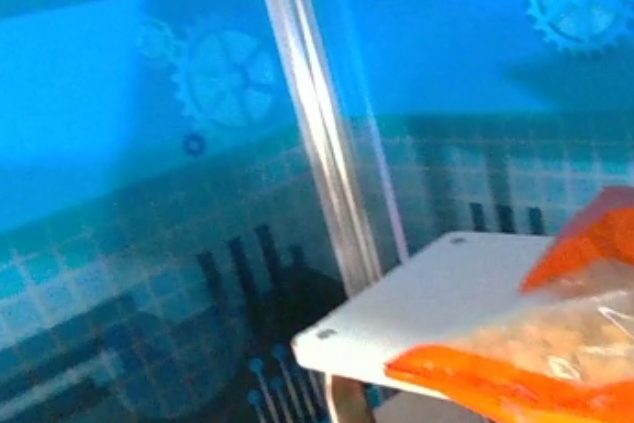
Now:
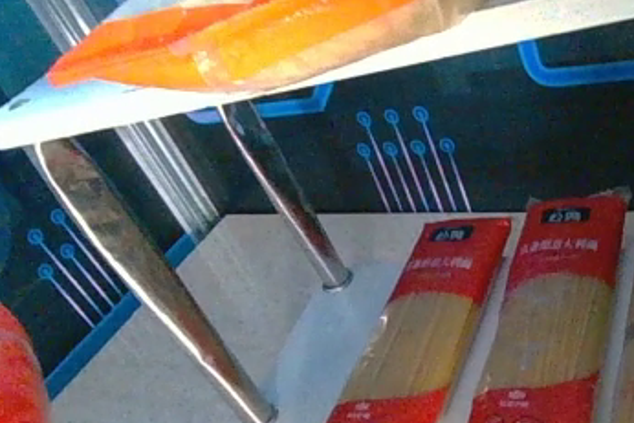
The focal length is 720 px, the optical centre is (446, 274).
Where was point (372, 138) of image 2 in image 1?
hidden
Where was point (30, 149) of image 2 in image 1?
[324, 373]
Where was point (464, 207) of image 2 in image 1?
out of view
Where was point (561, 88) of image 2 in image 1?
out of view
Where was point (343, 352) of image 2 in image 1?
out of view
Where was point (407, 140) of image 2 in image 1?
hidden
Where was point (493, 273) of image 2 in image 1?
out of view
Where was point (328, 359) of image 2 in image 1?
out of view
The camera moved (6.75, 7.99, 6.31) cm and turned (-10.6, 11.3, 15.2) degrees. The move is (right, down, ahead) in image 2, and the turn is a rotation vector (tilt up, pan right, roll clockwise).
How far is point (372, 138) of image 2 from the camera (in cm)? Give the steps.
Match in image 1: hidden, so can't triangulate
Estimated depth ≈ 79.7 cm
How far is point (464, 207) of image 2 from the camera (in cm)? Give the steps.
Match in image 1: out of view, so can't triangulate
Estimated depth ≈ 81.0 cm
